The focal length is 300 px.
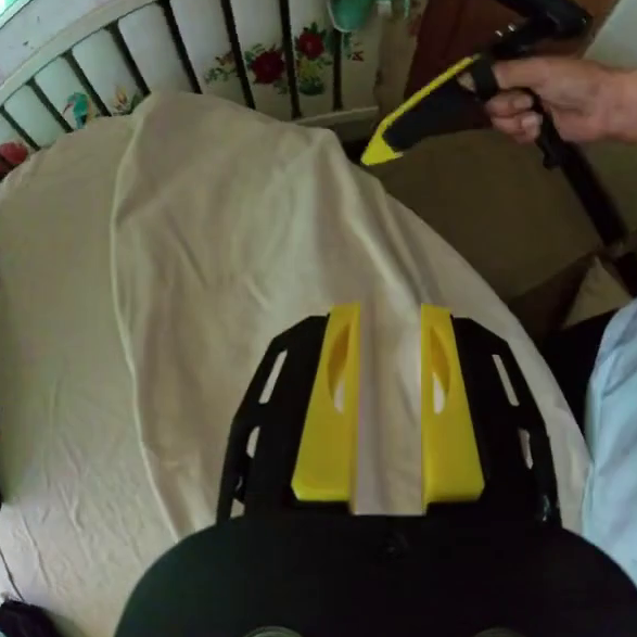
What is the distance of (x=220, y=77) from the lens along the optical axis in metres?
0.527

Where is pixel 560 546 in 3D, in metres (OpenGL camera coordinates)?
(0.043, -0.045, -0.036)

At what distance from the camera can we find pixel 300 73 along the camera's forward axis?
1.837 feet

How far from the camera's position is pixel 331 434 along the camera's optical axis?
7.4 centimetres

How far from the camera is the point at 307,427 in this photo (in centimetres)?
7.7

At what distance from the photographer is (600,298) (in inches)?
15.84

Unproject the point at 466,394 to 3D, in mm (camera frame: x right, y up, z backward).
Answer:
(40, -22, -77)

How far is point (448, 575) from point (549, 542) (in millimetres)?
21

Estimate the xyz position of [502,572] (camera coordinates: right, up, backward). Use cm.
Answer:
(2.9, -4.6, -3.6)

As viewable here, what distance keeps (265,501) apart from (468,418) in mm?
55

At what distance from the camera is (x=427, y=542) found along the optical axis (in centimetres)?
4.5

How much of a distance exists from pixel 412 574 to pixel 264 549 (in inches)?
1.08

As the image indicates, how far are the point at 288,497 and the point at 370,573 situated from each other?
2.7 centimetres

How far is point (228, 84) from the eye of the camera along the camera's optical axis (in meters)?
0.550

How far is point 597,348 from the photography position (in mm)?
186

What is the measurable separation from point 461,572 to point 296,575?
29 mm

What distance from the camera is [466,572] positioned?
1.50 inches

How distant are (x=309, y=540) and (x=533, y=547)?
0.042 m
